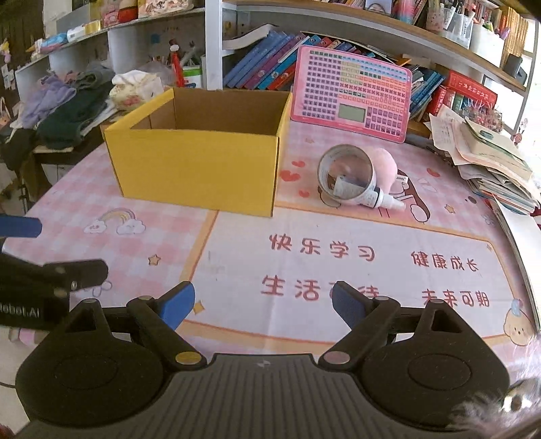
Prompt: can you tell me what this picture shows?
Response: it shows a cluttered desk with a pink and white patterned cover, a yellow box, a roll of tape, books and papers, with black gripper parts in the foreground.

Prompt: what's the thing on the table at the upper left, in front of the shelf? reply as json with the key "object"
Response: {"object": "yellow open box"}

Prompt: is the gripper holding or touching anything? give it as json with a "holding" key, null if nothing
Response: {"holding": null}

Prompt: Find the distance between the pink mat seen at (338, 270) and the camera.
Response: 11.3 inches.

